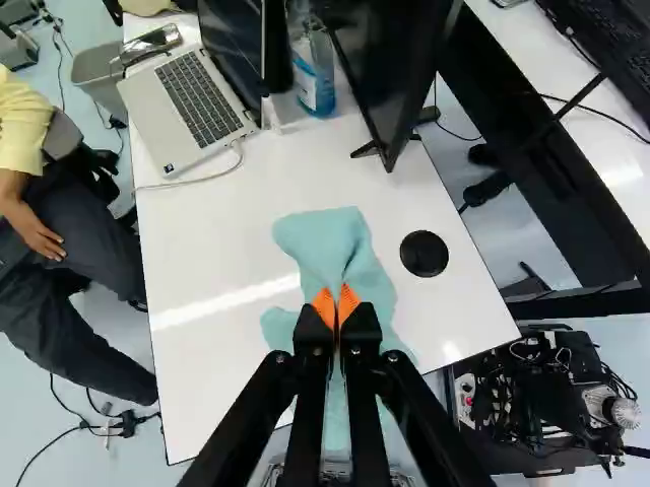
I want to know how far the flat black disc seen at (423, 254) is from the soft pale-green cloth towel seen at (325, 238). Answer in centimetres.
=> About 29.6 cm apart.
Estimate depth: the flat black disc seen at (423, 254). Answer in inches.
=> 17.6 in from the camera.
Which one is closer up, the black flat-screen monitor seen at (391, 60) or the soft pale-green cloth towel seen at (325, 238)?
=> The soft pale-green cloth towel, I think.
